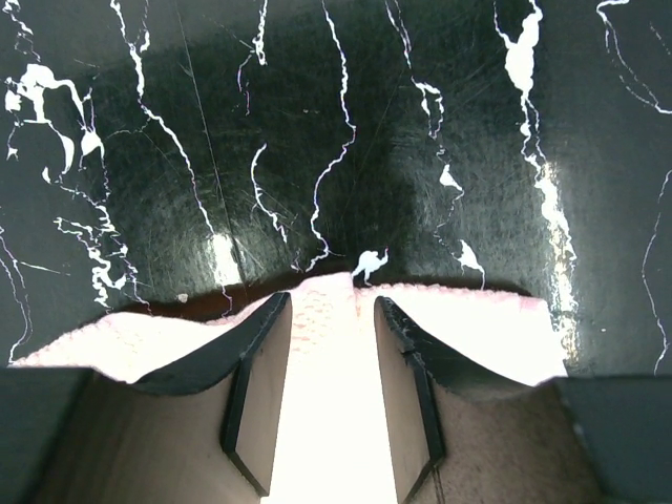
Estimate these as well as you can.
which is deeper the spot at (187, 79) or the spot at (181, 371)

From the camera's viewpoint, the farther of the spot at (187, 79) and the spot at (181, 371) is the spot at (187, 79).

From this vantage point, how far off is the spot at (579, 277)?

In camera coordinates, the spot at (579, 277) has a depth of 6.8 inches.

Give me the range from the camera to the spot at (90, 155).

The camera's distance to the spot at (90, 155) comes out to 6.6 inches.

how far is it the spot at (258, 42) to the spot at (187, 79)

The segment joining the spot at (258, 42) and the spot at (187, 79) has a length of 1.2 inches.

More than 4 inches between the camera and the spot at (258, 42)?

yes

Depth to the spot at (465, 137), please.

From where the picture was taken, the spot at (465, 137) is about 6.3 inches away.

